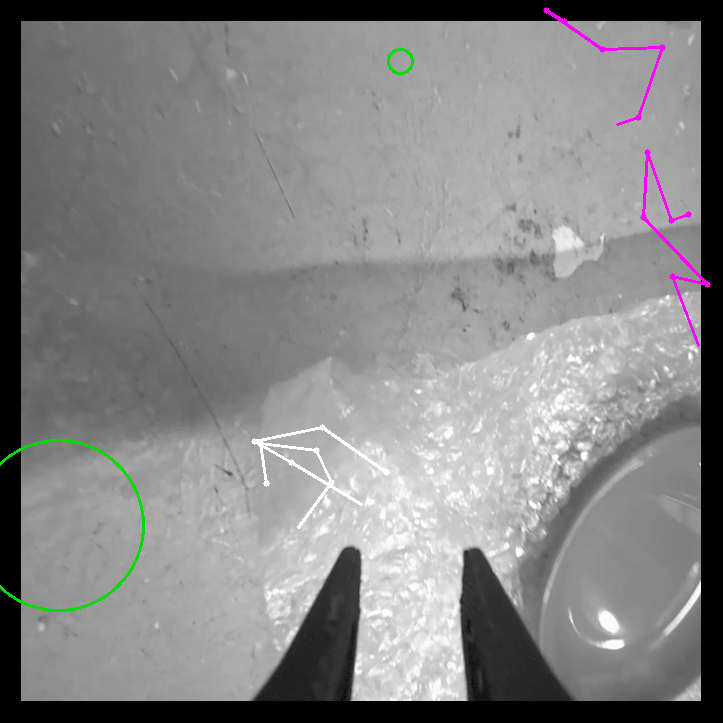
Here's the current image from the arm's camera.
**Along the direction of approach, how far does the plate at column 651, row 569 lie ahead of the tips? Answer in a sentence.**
The approach depth from the fingertips to the plate at column 651, row 569 is about 78 millimetres.

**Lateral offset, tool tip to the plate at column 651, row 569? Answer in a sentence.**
Measured sideways from the fingers, the position of the plate at column 651, row 569 is 136 millimetres right.

